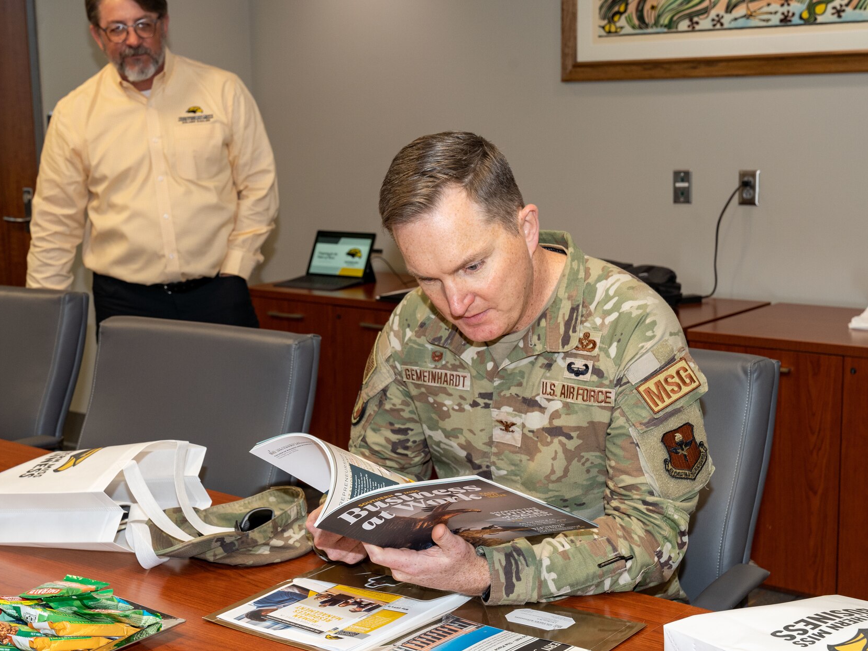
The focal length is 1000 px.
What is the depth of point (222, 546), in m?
1.415
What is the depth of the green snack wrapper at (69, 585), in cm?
118.8
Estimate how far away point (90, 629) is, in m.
1.132
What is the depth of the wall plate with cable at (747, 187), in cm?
337.5
